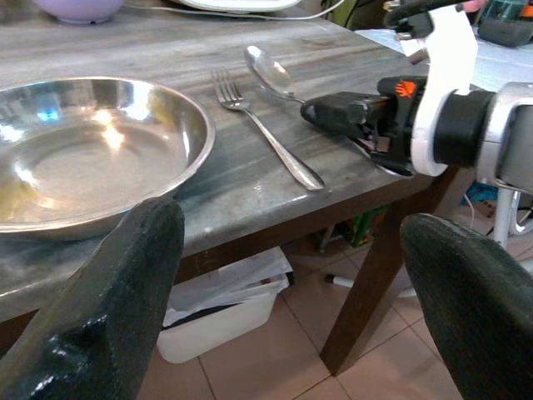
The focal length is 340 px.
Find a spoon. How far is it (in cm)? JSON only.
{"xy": [275, 79], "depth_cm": 31.5}
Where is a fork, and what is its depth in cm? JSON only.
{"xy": [228, 95], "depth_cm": 32.6}
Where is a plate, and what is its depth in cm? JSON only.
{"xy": [93, 146], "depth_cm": 23.8}
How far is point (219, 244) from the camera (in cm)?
21.0
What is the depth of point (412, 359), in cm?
89.2
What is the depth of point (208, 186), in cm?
22.4
